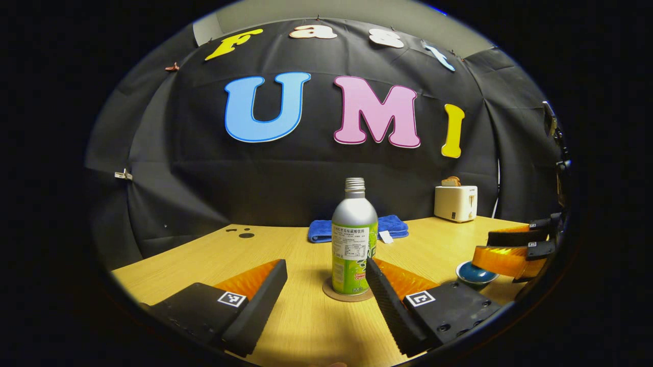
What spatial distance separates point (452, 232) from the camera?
41.9 centimetres

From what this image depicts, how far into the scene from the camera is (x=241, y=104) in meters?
0.47

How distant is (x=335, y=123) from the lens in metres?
0.52

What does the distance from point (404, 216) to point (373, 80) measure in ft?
2.15

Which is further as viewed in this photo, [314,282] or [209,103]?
[209,103]

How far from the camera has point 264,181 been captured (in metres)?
0.55

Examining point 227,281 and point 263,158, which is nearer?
point 227,281

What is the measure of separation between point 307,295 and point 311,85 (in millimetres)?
684

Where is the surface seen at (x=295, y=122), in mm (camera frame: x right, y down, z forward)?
(-100, -249, 503)

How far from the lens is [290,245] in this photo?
1.430 ft

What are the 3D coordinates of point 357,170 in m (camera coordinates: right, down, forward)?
(0.114, -0.067, 0.565)

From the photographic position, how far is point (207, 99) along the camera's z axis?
0.44m

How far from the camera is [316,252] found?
15.69 inches

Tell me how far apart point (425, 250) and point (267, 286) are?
390 millimetres

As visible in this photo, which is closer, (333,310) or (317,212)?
(333,310)

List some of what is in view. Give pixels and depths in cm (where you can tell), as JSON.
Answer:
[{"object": "round coaster", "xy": [334, 296], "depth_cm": 20.2}, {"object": "lidded teacup", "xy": [474, 272]}]

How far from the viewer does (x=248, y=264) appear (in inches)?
11.76

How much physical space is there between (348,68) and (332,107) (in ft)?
0.76
